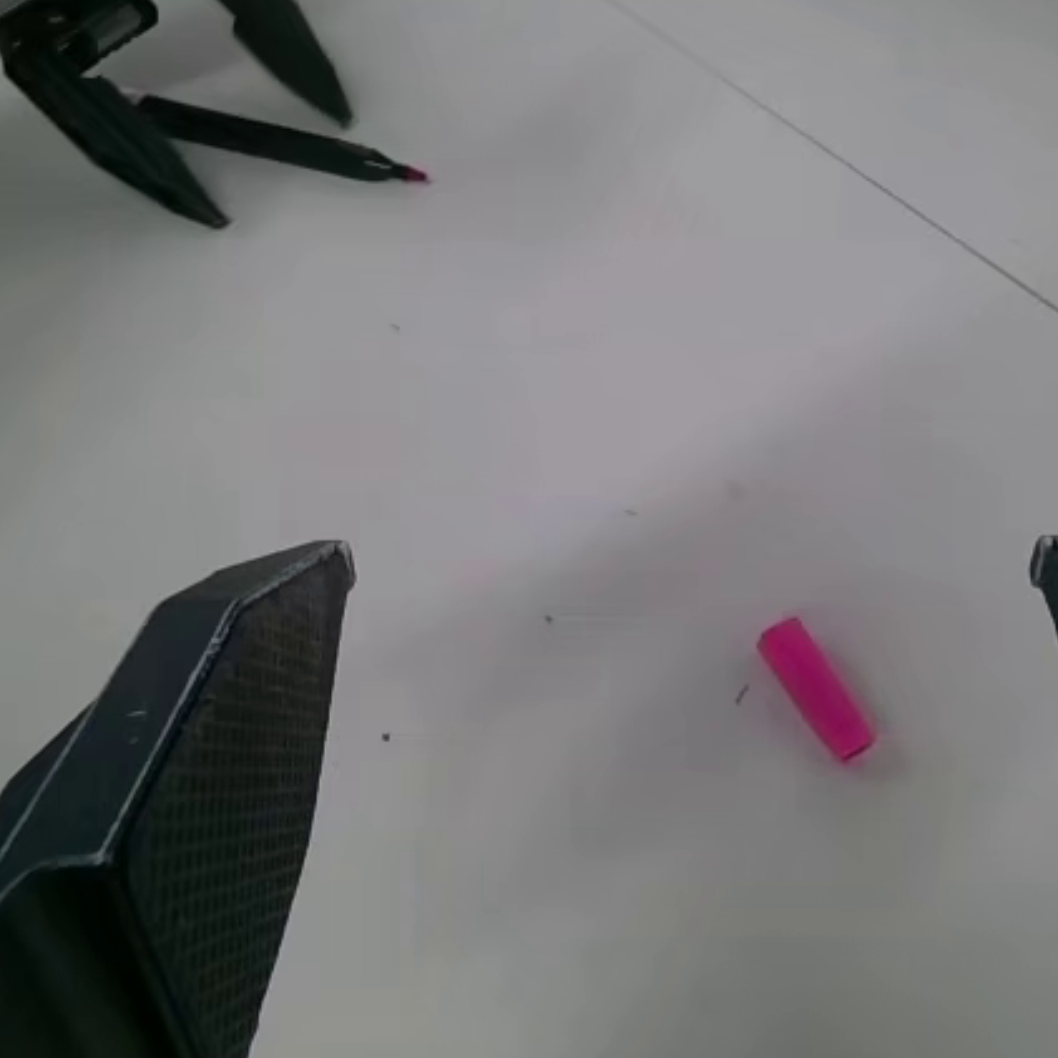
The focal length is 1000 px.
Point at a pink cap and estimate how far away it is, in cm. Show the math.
Pixel: (797, 659)
Edges: (773, 625), (859, 752)
Apparent size = √((859 − 773)² + (752 − 625)²) = 153 px
True size ≈ 3.3 cm
Depth = focal length × true size ÷ apparent size = 1000 × 3.3 ÷ 153 = 21.6 cm
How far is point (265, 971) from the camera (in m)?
0.076
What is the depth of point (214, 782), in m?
0.068
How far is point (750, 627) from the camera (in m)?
0.235
